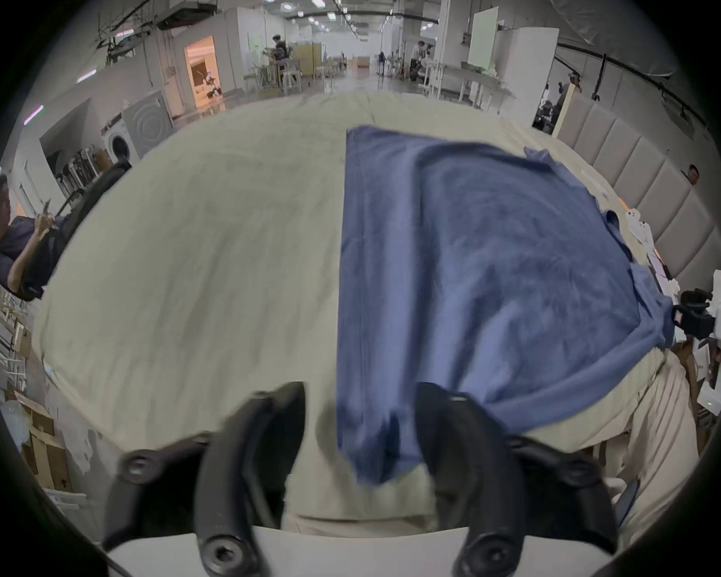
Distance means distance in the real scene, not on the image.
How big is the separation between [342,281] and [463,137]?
0.479 meters

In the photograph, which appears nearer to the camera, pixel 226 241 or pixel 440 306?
pixel 440 306

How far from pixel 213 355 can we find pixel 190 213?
211 mm

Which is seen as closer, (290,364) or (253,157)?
(290,364)

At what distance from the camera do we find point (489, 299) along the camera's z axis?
0.163 metres

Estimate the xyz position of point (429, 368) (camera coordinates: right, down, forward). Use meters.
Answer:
(0.046, 0.053, 0.138)

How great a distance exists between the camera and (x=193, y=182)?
10.80 inches

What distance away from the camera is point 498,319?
0.152 meters

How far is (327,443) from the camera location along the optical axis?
11.4 cm

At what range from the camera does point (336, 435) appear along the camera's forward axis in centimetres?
11.7

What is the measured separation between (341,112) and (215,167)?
13.89 inches

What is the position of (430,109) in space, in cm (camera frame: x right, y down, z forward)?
(22.4, -57.5, 53.7)

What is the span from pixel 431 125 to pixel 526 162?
237mm

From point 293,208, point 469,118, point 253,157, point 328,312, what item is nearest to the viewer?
point 328,312

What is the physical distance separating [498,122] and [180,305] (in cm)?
105.8

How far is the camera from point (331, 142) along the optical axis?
0.325 metres

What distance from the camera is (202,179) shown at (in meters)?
0.277

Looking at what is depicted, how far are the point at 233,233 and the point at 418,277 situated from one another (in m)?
0.187

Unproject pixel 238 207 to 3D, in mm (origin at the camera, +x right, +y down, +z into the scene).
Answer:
(-146, -96, 227)

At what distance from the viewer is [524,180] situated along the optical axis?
306 mm

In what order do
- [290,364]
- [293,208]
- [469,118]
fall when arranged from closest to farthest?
[290,364], [293,208], [469,118]

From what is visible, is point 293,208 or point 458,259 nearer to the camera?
point 458,259

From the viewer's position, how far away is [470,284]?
0.173 metres
